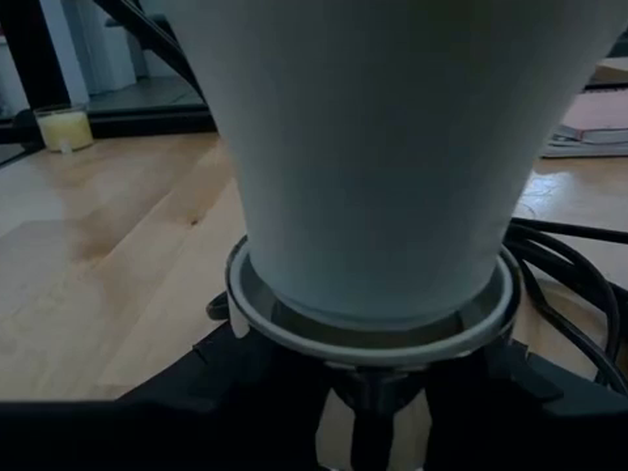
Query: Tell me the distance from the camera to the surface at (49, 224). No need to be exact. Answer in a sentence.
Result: The depth of the surface at (49, 224) is 0.29m.
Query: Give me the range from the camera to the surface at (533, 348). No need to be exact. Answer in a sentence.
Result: From the lens, the surface at (533, 348) is about 0.16m away.
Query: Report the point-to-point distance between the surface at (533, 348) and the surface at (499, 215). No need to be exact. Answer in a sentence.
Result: Taking depth into account, the surface at (533, 348) and the surface at (499, 215) are 0.11m apart.
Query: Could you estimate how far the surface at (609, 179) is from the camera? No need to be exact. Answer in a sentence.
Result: Along the camera's viewing axis, the surface at (609, 179) is 0.29m out.
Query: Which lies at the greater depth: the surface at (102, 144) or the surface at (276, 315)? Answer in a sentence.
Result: Of the pair the surface at (102, 144) and the surface at (276, 315), the one farther out is the surface at (102, 144).
